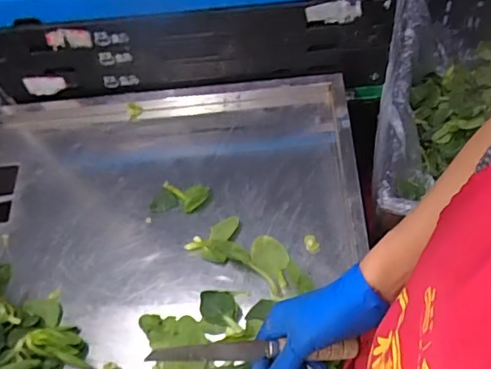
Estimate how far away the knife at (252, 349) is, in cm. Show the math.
Opposite edges: (150, 352), (359, 349)
Actual span across the view ≈ 19.7 cm
Span in the image = sqrt((359 - 150)^2 + (352 - 349)^2) = 209 px
Focal length ≈ 490 px
Distance = focal length * actual span / span in the image = 490 * 19.7 / 209 = 46.2 cm
